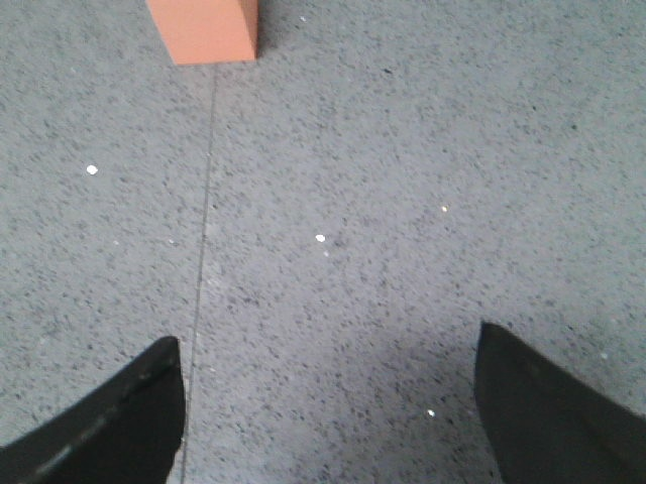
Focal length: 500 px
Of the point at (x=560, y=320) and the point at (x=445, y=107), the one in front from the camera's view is the point at (x=560, y=320).
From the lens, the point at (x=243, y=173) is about 32.4 centimeters away.
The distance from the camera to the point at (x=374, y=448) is 25.1 centimeters.
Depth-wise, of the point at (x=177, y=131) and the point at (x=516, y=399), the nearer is the point at (x=516, y=399).
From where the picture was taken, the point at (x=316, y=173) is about 32.0 centimeters away.
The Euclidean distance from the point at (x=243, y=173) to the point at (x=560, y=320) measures 20.6 centimeters.
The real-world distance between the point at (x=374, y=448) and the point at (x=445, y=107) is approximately 21.7 centimeters.
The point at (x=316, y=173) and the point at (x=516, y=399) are 24.0 centimeters apart.
